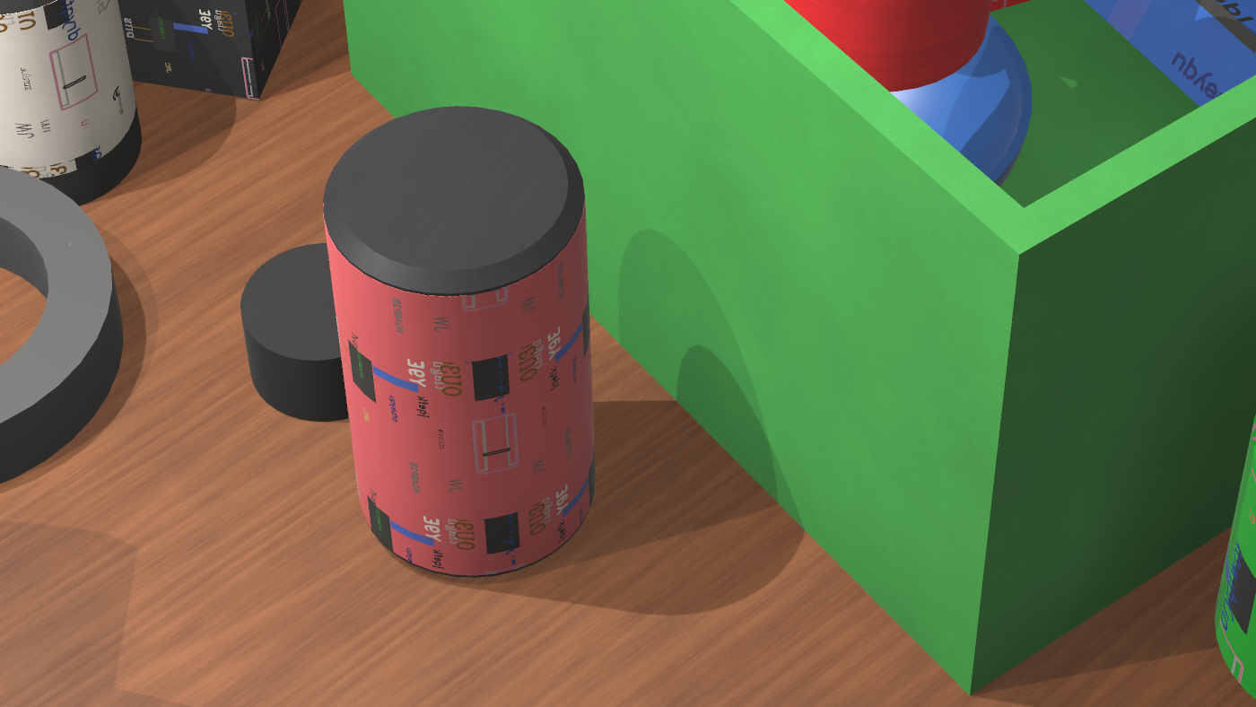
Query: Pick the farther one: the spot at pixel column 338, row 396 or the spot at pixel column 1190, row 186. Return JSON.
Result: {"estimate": "spot at pixel column 338, row 396"}
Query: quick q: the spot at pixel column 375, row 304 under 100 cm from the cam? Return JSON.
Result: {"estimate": true}
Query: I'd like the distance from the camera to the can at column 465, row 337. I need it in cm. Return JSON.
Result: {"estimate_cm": 78.6}
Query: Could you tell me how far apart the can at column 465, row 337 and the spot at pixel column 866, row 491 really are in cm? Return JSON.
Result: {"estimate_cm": 11.9}
